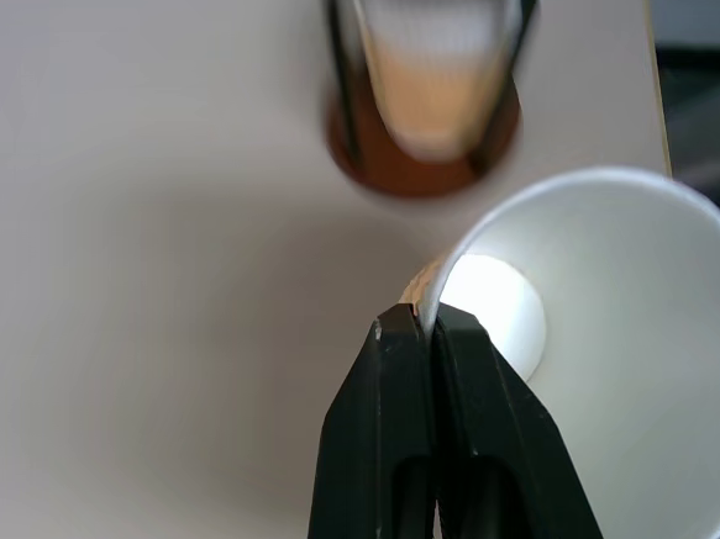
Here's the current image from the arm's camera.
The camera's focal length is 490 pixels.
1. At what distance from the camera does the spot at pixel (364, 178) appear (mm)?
I'd estimate 248mm.
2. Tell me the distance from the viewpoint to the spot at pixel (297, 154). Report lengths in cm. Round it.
It's roughly 26cm from the lens.
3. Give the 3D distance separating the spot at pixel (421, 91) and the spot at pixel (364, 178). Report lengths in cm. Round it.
Straight line: 6cm.
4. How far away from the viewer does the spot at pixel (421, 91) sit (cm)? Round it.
Around 20cm.
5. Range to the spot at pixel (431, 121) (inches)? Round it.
Estimated at 9in.
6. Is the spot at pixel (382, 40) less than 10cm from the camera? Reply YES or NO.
NO
